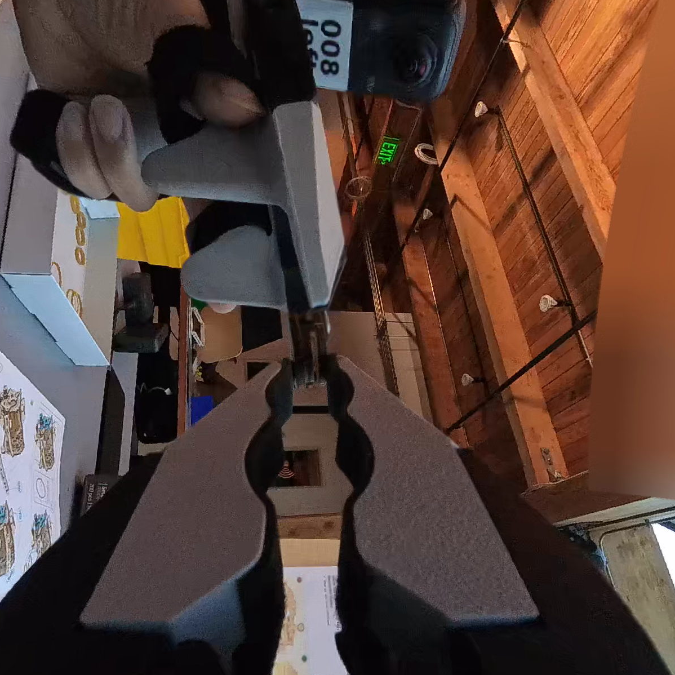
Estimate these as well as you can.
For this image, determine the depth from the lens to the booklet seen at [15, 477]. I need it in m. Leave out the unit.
0.30
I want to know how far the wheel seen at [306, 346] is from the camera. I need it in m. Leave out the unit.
0.14
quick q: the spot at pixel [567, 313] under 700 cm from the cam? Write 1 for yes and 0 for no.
1
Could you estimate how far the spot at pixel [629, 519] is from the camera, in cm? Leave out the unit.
279
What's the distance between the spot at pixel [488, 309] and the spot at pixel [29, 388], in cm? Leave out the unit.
410
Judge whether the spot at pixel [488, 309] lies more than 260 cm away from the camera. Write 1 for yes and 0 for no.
1
